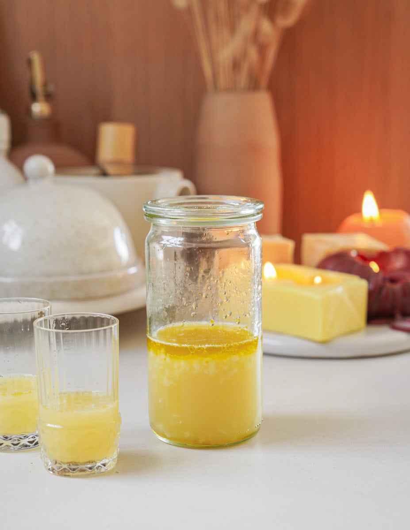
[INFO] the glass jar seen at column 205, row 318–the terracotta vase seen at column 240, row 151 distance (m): 0.381
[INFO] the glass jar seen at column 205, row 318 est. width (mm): 61
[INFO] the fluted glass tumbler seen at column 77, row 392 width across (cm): 4.0
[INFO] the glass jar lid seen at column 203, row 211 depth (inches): 22.2
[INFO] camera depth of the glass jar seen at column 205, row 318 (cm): 58.6
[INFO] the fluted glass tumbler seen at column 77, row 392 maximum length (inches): 3.3
